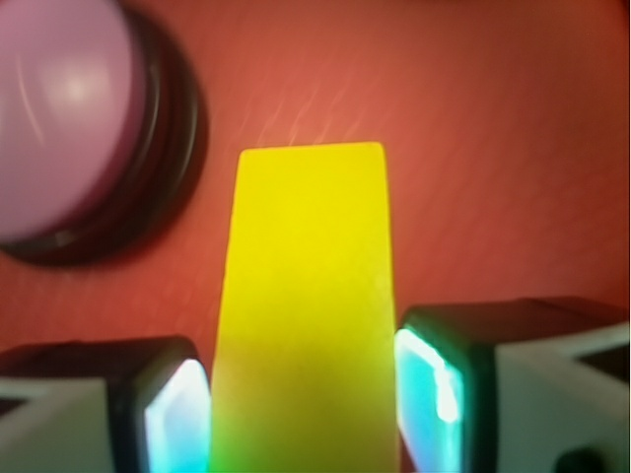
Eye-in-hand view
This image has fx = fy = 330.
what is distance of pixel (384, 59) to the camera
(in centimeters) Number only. 12.8
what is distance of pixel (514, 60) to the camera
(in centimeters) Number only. 12.8
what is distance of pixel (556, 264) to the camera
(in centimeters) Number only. 12.4
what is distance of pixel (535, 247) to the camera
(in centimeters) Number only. 12.5
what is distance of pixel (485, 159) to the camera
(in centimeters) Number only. 12.6
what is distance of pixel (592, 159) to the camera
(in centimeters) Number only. 12.6
